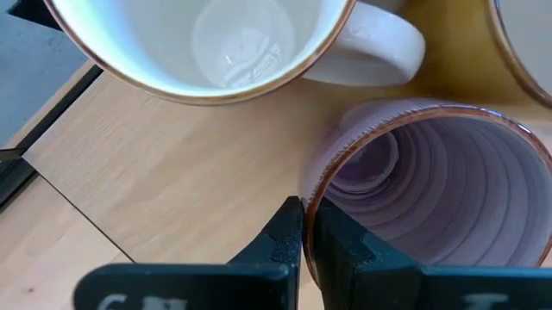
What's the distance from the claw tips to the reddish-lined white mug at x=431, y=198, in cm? About 8.6 centimetres straight-line.
